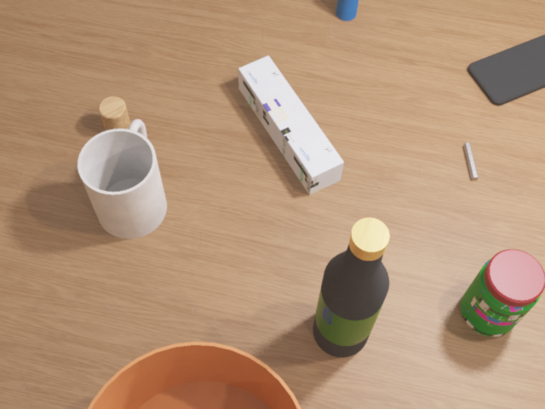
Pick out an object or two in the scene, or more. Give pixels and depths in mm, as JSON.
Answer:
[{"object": "bottle", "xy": [352, 291], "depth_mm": 617}, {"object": "jar", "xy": [502, 292], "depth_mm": 683}]

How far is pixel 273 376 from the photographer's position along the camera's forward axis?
62.8 centimetres

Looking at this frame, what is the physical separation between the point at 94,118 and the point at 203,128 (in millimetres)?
137

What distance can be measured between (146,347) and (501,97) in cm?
53.5

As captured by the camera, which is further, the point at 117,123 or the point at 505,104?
the point at 505,104

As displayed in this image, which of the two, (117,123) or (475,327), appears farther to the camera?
(117,123)

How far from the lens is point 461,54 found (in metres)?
0.95

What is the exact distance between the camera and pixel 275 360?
751mm

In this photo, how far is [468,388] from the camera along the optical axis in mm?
741

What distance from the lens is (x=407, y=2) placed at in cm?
99.7

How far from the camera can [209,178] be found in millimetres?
856

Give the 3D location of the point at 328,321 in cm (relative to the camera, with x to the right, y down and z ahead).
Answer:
(5.3, 11.1, 68.2)

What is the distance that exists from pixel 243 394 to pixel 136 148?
287 mm

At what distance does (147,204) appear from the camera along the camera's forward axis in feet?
2.53

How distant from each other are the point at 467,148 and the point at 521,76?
14.0 cm

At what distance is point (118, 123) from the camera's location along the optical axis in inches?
33.73

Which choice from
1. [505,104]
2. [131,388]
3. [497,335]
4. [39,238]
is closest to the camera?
[131,388]

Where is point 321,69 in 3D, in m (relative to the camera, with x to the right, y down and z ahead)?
(0.064, -0.176, 0.938)
